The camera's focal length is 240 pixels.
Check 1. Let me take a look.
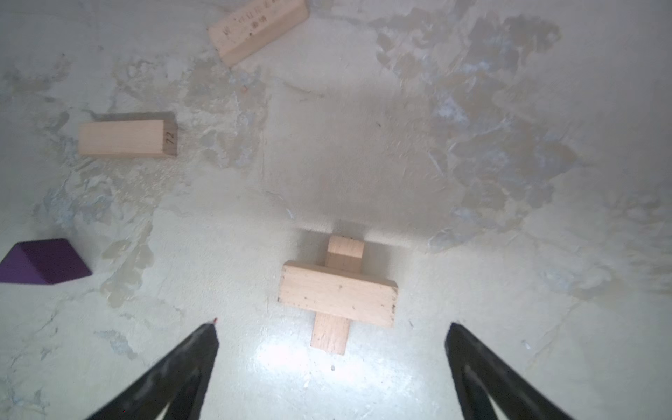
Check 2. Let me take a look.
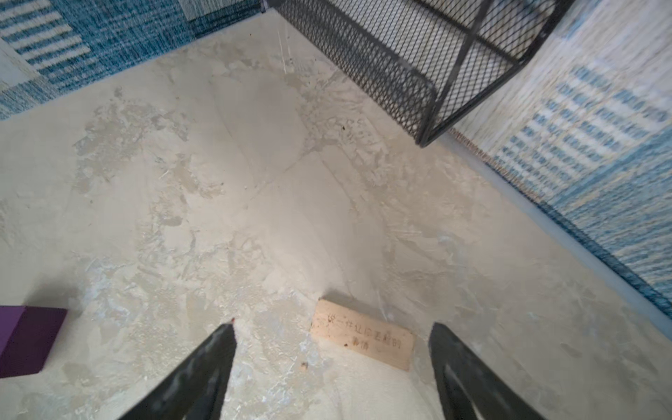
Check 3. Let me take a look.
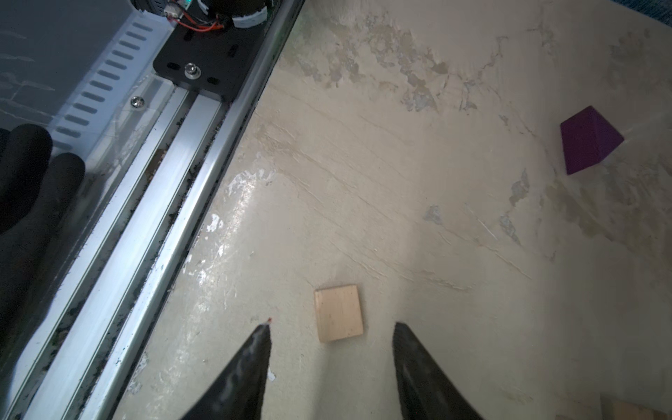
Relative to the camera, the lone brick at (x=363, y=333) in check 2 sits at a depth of 17.4 centimeters.
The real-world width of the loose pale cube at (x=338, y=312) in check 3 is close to 3.1 centimeters.
